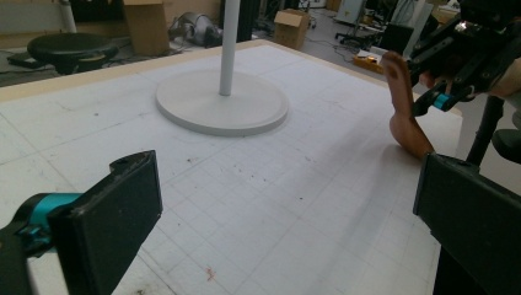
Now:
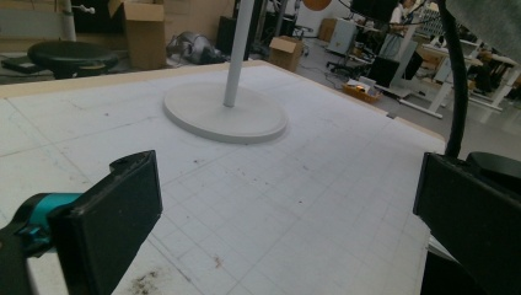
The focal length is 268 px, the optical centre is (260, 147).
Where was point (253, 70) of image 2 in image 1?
[253, 51]
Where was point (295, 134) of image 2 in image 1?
[297, 121]
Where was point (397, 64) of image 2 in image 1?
[411, 30]
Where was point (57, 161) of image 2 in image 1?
[42, 171]
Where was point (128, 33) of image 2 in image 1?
[128, 19]
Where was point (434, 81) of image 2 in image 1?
hidden
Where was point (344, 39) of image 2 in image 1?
[353, 7]
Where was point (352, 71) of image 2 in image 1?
[362, 42]
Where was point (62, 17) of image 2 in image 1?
[59, 8]
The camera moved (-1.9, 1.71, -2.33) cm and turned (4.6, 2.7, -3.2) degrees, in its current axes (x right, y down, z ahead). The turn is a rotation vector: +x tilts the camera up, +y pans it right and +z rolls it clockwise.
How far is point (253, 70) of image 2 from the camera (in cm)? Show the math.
Same point in image 1: (253, 51)
Lens distortion: small
Corrected for the turn = (253, 51) rotated by (-4.6, -2.7, 3.2) degrees = (245, 74)
Disparity in x = 245 - 253 = -8 px, too small to triangulate
Depth by eye ≈ 72.3 cm
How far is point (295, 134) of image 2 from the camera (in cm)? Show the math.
Same point in image 1: (297, 121)
Lens distortion: small
Corrected for the turn = (297, 121) rotated by (-4.6, -2.7, 3.2) degrees = (285, 144)
Disparity in x = 285 - 295 = -10 px
Pixels from centre = 285 - 260 = 25 px
Depth = (focal length · move right - pixels from centre · move ahead) / disparity = (268 · (-1.9) - 25 · (-2.33)) / (-10) = (-509.2 - (-58.25)) / (-10) = -450.95 / (-10) = 45.1 cm
